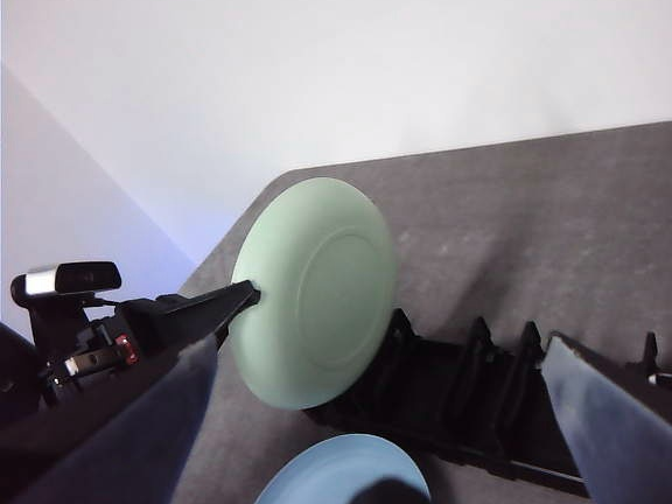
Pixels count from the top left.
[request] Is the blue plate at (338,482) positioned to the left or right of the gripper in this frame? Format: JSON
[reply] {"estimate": "left"}
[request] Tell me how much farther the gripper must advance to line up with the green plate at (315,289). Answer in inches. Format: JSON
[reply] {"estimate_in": 10.3}
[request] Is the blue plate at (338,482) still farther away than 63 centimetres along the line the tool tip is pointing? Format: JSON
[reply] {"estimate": false}
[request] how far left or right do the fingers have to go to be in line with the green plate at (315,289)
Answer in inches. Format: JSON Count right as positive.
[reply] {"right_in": -2.1}
